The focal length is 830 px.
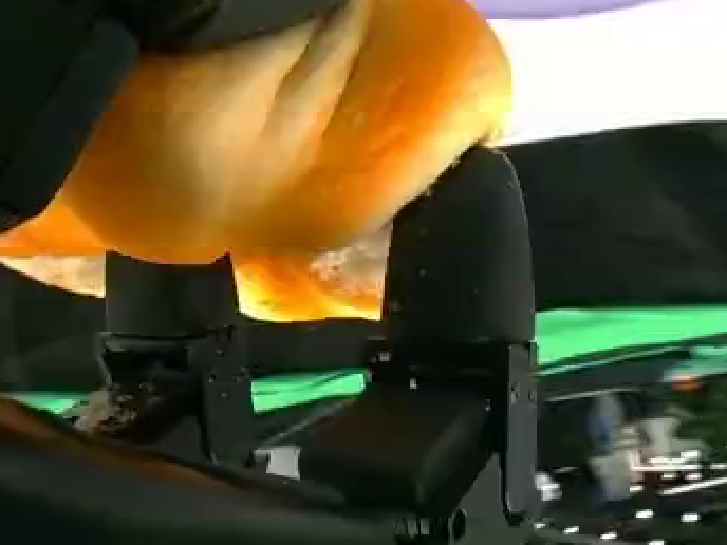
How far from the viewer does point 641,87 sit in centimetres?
46.1

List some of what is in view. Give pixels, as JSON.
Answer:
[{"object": "bread", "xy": [294, 125]}]

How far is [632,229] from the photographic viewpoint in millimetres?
819

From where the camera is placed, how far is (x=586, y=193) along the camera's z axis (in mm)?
823

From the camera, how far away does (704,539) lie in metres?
4.162

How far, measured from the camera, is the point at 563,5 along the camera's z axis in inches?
11.55

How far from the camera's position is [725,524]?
13.664 ft

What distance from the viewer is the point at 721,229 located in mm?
826

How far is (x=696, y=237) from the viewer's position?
2.699 feet
